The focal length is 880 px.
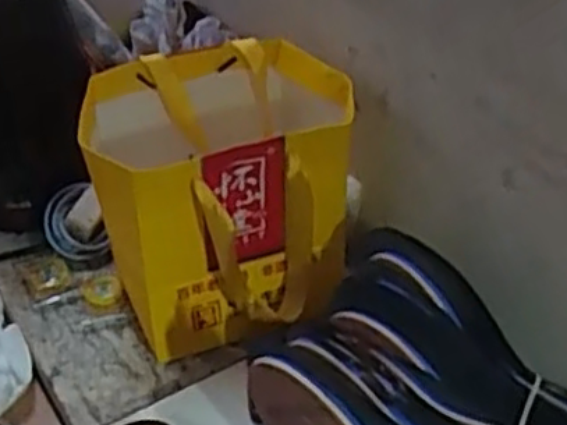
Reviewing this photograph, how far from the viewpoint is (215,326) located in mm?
738

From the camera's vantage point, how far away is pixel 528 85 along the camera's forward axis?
22.38 inches

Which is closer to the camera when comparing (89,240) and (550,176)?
(550,176)

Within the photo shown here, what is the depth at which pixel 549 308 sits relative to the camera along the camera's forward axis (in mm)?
618

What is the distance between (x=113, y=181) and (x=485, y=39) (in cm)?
28.3

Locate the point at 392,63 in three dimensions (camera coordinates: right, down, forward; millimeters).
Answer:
(83, -114, 671)

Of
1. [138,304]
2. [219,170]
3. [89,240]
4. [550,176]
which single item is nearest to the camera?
[550,176]

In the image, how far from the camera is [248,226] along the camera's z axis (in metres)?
0.70

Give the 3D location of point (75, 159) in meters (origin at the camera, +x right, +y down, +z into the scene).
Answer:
(-0.191, -0.049, 0.805)

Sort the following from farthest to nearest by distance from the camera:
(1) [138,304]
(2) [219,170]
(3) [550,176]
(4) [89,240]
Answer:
(4) [89,240] > (1) [138,304] > (2) [219,170] > (3) [550,176]

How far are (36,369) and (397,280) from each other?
1.050ft

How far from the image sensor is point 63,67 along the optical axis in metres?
0.75

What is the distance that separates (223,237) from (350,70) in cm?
17.3

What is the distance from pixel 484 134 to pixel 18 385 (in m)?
0.42

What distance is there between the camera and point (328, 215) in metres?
0.72

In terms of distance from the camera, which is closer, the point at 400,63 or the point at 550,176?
the point at 550,176

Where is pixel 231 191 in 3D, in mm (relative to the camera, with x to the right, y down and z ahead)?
(-39, -16, 666)

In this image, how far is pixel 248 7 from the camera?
87.1 centimetres

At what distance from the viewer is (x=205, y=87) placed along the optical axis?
0.76 m

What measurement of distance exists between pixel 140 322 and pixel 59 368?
0.248 feet

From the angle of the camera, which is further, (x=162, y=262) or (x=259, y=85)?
(x=259, y=85)

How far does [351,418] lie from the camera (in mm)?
519

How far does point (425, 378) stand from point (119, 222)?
0.26 metres
